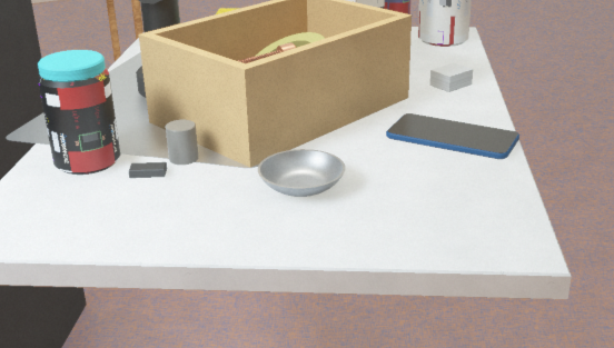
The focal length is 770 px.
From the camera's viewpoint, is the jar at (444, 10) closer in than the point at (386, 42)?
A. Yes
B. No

B. No

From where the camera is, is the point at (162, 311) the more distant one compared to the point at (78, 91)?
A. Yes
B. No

A. Yes

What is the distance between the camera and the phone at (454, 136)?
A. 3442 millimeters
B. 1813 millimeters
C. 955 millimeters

C. 955 millimeters

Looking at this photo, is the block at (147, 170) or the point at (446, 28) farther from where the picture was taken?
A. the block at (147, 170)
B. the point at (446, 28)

B. the point at (446, 28)

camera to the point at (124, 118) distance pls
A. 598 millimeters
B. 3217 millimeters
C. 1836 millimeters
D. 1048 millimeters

D. 1048 millimeters

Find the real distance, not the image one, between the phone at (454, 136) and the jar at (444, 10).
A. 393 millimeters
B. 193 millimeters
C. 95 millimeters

A. 393 millimeters

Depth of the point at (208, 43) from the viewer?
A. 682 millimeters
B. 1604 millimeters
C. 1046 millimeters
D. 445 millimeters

C. 1046 millimeters

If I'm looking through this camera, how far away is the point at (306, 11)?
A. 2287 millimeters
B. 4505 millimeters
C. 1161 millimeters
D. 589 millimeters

C. 1161 millimeters

